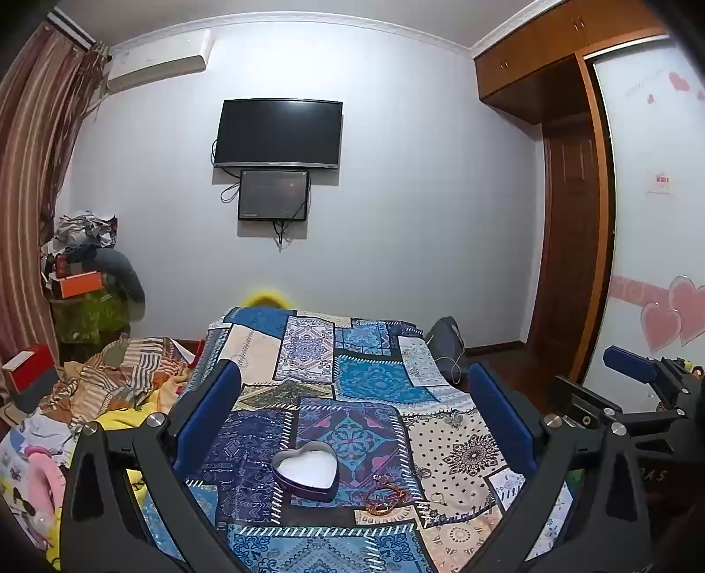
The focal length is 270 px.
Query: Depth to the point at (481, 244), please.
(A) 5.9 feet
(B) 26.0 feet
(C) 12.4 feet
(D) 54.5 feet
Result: A
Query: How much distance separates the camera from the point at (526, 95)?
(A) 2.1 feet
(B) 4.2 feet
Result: B
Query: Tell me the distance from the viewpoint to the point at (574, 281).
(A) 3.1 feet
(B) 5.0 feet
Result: B
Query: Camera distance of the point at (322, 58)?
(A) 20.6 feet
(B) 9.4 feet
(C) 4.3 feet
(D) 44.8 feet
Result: C
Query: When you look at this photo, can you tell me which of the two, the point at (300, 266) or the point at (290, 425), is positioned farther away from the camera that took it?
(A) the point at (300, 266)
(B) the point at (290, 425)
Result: A
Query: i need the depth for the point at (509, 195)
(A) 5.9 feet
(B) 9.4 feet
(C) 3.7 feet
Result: A
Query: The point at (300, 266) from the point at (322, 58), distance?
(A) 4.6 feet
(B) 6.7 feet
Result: A
